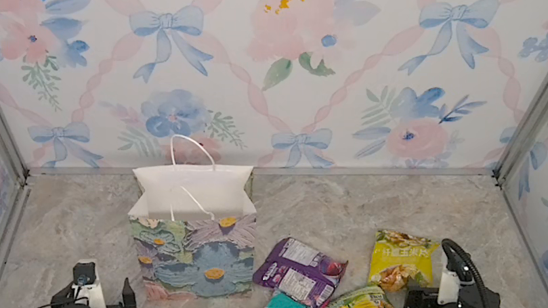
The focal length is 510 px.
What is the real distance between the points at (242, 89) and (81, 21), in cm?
34.9
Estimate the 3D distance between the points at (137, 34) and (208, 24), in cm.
14.3
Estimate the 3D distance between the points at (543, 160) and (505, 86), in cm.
19.1
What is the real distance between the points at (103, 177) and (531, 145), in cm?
100.1
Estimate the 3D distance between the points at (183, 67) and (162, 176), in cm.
30.0
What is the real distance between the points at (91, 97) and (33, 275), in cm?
40.3
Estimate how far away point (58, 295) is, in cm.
84.8
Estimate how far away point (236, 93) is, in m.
1.096
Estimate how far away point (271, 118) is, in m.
1.155
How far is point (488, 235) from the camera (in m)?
1.117
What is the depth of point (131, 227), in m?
0.819
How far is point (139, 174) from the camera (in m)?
0.870
